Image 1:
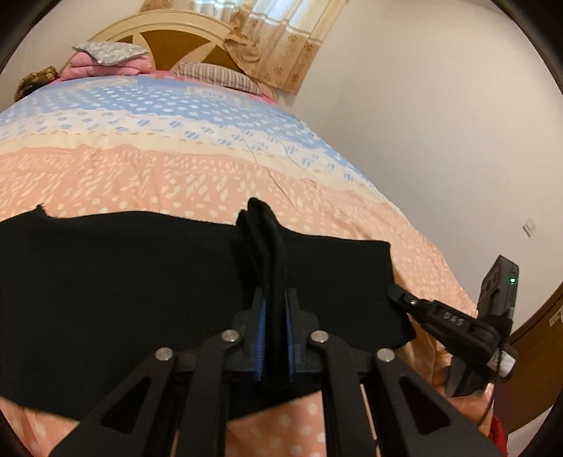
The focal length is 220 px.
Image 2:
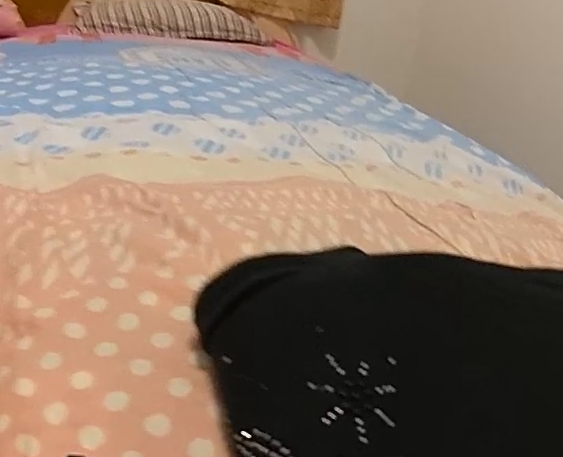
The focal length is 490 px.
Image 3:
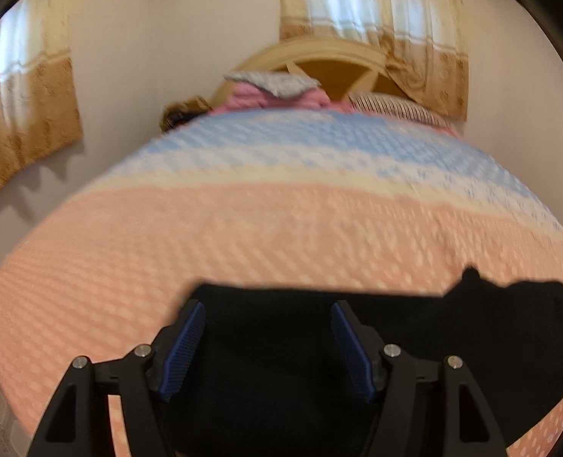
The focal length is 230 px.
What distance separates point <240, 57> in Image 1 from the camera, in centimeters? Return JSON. {"estimate_cm": 120.3}
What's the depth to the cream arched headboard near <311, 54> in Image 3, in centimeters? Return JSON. {"estimate_cm": 133.2}
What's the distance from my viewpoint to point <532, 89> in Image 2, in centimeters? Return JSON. {"estimate_cm": 155.9}
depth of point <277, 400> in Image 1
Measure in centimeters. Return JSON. {"estimate_cm": 11.2}
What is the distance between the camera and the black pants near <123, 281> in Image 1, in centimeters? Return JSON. {"estimate_cm": 11.6}
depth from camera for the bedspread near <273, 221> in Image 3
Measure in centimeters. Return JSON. {"estimate_cm": 26.5}
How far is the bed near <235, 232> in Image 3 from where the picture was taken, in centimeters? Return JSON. {"estimate_cm": 24.9}
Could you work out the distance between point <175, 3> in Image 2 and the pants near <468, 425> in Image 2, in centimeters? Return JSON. {"estimate_cm": 161.0}
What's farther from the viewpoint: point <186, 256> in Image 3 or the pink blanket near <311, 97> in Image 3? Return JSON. {"estimate": "pink blanket near <311, 97> in Image 3"}
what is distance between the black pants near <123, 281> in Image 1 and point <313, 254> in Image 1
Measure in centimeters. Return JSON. {"estimate_cm": 16.5}
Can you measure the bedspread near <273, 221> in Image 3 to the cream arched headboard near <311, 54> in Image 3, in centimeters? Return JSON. {"estimate_cm": 167.5}
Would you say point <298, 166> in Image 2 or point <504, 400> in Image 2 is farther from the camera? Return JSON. {"estimate": "point <298, 166> in Image 2"}
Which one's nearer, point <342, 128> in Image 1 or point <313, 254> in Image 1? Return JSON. {"estimate": "point <313, 254> in Image 1"}
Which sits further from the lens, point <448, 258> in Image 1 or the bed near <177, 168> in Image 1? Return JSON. {"estimate": "point <448, 258> in Image 1"}
